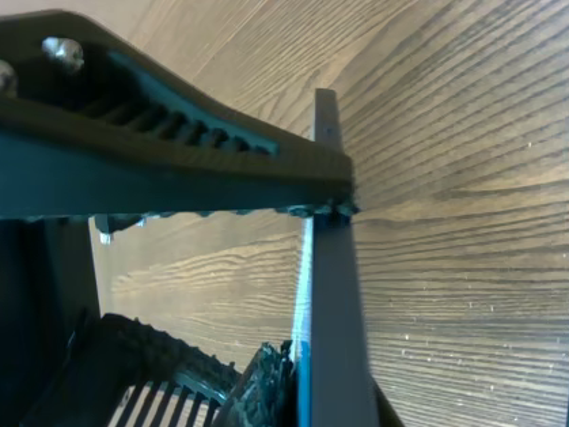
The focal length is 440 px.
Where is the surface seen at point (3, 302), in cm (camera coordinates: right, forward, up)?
(-7.0, 11.6, -2.2)

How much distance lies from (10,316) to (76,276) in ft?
0.076

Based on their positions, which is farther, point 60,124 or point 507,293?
point 507,293

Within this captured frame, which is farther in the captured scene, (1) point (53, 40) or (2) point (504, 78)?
(2) point (504, 78)

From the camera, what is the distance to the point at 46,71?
8.6 centimetres

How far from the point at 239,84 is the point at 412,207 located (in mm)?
251

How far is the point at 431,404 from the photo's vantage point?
0.866ft

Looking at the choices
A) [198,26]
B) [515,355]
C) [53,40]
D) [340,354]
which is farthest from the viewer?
[198,26]

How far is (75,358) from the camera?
0.473ft

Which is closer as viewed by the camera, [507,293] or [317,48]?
[507,293]

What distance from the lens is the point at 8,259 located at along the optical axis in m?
0.116

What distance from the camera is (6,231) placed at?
0.114 m

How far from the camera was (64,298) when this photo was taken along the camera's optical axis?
13.4cm

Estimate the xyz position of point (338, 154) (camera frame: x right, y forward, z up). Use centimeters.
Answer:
(1.1, 9.1, 1.2)

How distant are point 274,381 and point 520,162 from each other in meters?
0.194

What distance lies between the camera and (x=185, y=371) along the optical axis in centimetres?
14.2

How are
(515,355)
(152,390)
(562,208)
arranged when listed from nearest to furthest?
(152,390) → (562,208) → (515,355)

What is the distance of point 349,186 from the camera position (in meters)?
0.083

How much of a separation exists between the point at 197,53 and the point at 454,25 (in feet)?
1.179

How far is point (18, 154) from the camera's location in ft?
0.211

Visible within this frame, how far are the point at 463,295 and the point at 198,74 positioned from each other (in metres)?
0.409

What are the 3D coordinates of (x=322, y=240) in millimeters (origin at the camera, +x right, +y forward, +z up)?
(7, 78, -5)

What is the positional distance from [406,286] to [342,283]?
0.726 ft
